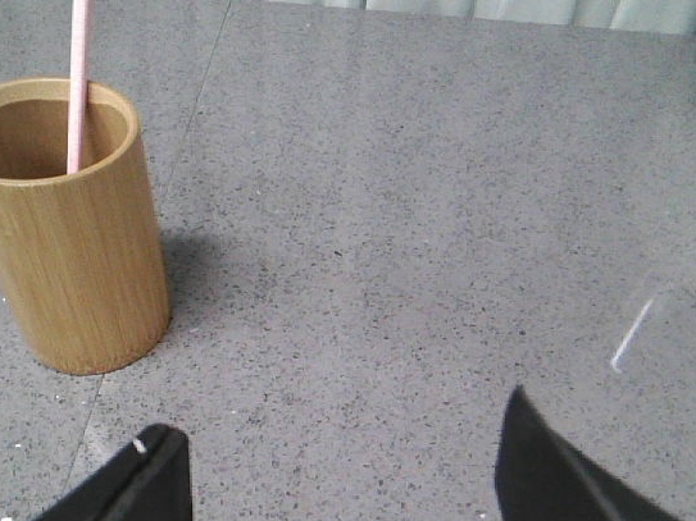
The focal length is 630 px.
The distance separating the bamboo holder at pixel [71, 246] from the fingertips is 0.20 metres.
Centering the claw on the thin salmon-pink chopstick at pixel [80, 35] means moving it 0.12 metres left and 0.08 metres up.
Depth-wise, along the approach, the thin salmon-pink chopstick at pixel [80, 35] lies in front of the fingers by 0.21 metres.
